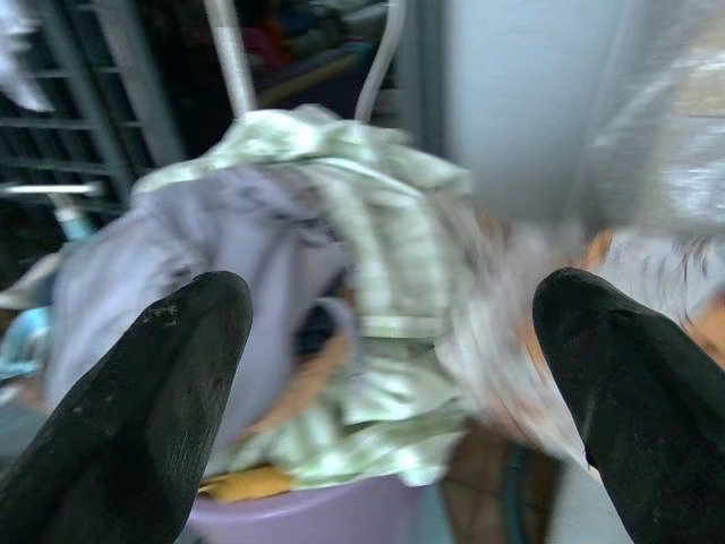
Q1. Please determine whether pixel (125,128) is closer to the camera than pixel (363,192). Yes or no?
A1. no

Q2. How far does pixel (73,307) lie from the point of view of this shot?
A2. 0.353 m

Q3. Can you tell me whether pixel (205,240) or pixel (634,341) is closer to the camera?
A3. pixel (634,341)

